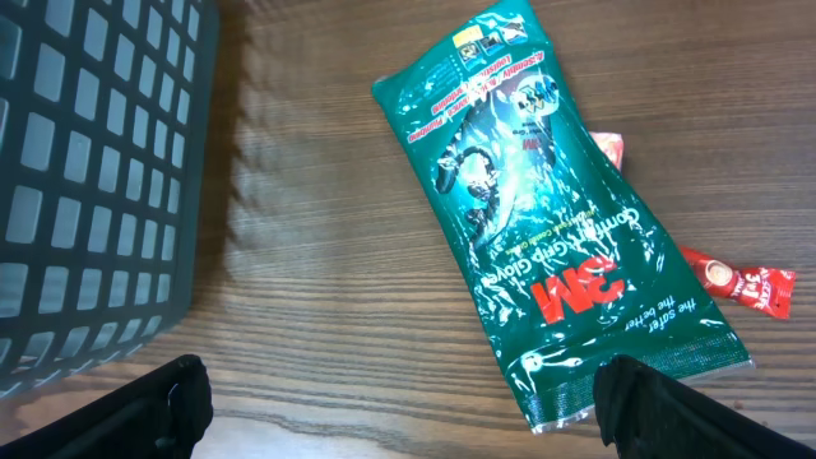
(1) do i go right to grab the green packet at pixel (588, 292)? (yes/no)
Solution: Yes
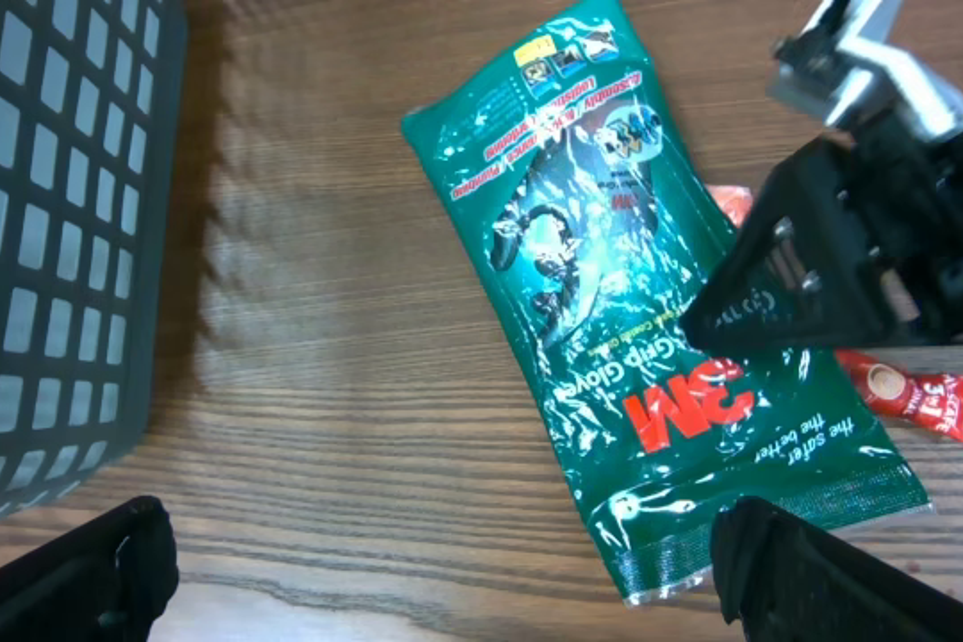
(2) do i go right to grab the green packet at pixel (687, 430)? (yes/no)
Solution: Yes
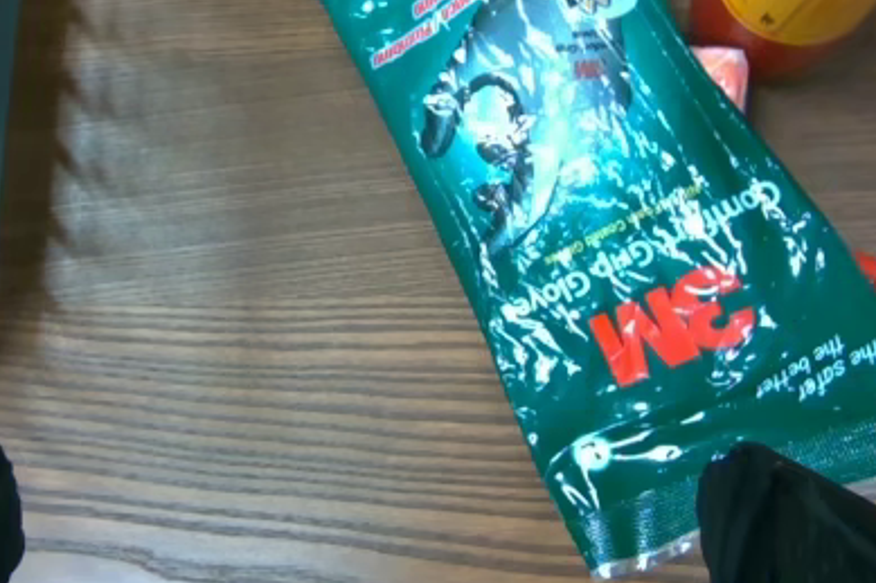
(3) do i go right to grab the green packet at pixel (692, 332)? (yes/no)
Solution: Yes
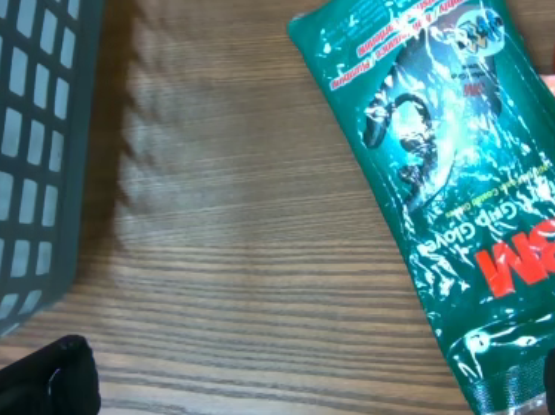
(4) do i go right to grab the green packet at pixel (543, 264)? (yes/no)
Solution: Yes
